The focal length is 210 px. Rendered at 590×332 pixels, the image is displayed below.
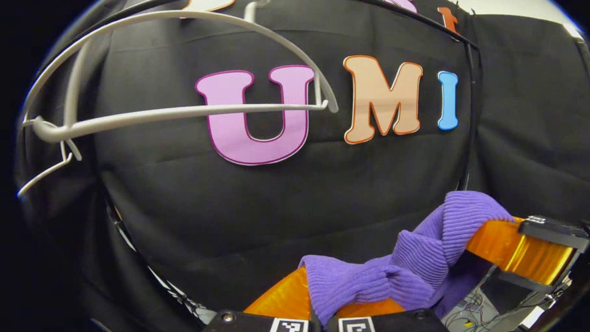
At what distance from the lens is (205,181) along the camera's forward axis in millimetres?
507

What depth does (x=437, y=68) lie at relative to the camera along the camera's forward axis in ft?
2.001

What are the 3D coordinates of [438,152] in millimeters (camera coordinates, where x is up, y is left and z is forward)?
(70, -592, 711)

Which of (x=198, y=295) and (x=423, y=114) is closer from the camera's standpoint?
(x=198, y=295)

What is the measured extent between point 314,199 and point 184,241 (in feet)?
1.380

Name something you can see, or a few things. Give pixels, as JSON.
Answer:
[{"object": "bare white hanger", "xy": [166, 114]}, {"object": "purple ribbed garment", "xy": [420, 257]}]

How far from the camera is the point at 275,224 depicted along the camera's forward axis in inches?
23.15

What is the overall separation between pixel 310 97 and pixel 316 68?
0.931ft

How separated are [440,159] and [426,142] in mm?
140

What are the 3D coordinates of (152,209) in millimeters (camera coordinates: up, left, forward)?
(-130, 396, 460)

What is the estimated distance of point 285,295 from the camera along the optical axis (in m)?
0.094

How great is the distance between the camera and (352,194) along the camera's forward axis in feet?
2.103

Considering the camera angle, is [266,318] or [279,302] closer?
[266,318]

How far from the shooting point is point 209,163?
505mm

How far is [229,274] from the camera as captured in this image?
0.564 m

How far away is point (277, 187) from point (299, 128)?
19.1cm

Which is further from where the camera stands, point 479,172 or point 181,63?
point 479,172

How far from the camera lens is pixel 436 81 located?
622mm
